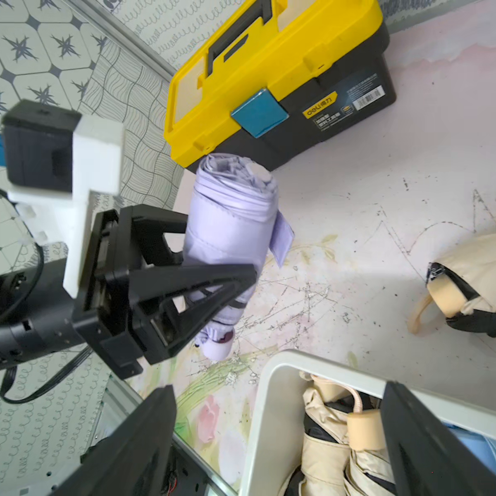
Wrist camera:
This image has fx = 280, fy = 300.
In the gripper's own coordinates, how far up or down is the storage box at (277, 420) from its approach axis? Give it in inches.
6.6 in down
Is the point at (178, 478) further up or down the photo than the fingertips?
down
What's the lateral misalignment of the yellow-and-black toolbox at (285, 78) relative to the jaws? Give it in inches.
0.4 in to the right
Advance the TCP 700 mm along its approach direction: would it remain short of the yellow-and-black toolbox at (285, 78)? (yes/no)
no
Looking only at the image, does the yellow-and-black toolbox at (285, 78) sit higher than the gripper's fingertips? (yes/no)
yes
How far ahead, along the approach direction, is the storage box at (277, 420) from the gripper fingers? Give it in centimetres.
10.1 cm
